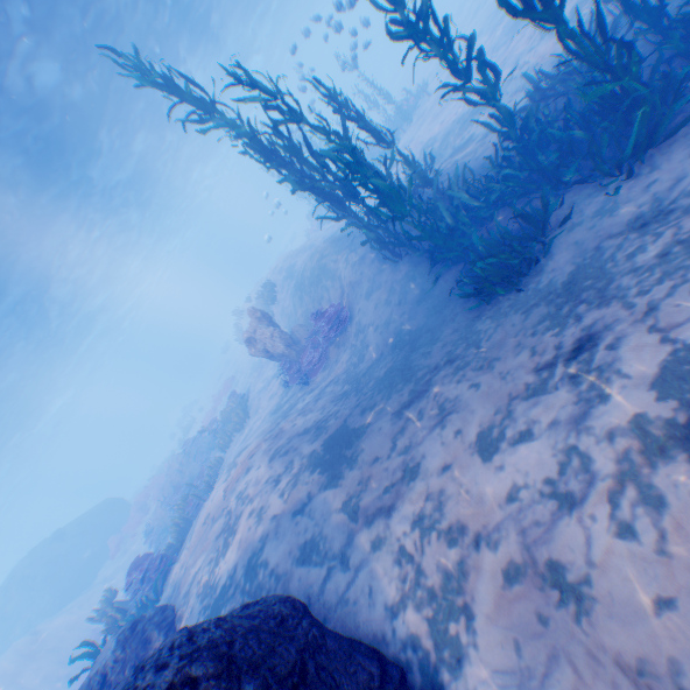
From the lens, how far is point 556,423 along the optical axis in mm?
3589

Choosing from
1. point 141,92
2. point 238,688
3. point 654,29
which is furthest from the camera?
point 141,92

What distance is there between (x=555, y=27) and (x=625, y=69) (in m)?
1.47

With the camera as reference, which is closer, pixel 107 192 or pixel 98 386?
pixel 107 192

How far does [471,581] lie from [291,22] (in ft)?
177

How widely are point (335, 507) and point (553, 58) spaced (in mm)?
12541

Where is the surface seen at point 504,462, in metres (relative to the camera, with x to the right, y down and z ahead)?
(1.65, 1.21, 3.84)

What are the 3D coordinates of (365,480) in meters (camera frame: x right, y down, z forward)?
(0.30, 1.97, 5.42)

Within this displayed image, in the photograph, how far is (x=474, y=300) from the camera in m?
7.25

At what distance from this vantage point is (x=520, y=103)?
1011 cm

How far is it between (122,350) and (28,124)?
57.8 meters

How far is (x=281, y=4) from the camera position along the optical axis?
33512mm

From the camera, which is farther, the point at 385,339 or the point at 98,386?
the point at 98,386

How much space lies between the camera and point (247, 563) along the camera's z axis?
617 centimetres

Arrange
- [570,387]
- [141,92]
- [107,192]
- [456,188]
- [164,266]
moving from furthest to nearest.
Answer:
[164,266]
[107,192]
[141,92]
[456,188]
[570,387]

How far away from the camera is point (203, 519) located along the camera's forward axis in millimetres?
9584

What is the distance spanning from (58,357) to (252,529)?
35258 mm

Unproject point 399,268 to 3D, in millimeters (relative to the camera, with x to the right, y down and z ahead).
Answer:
(1505, -2109, 10273)

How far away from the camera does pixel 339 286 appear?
13.3 metres

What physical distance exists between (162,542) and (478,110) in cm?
2407

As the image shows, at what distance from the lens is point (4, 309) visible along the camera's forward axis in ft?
64.3

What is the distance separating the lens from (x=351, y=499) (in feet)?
17.5

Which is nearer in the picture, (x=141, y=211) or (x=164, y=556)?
(x=164, y=556)
